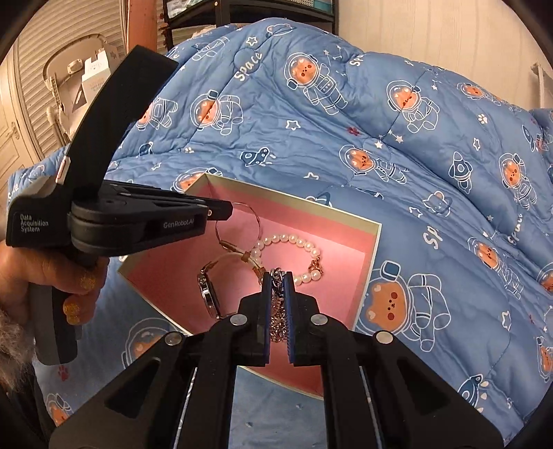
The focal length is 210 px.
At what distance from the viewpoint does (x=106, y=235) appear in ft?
0.229

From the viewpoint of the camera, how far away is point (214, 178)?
0.765 ft

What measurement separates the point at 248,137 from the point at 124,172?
26.1 cm

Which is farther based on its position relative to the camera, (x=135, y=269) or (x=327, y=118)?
(x=327, y=118)

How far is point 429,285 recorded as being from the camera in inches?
6.52

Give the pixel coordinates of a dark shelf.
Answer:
(242, 10)

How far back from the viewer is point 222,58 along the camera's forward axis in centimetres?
30.2

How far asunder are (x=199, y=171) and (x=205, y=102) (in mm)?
147

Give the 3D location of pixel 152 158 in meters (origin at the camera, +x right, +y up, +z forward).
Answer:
(-0.247, 0.129, 0.362)

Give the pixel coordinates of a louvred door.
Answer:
(30, 86)

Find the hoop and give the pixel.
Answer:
[256,217]

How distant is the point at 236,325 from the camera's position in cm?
7.2

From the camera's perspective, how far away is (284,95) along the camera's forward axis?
1.138 feet

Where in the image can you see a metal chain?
[277,310]

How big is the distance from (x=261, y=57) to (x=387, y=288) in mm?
421

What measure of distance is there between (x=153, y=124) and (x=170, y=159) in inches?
4.01

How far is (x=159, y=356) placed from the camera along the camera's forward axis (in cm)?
5.1

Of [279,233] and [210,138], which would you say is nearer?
[279,233]

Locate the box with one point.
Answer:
(292, 200)

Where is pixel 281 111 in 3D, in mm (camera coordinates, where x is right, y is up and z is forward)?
(10, 207, 357)

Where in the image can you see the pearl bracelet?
[287, 238]

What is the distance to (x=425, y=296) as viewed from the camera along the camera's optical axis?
0.162 meters

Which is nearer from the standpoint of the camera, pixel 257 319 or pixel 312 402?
pixel 257 319
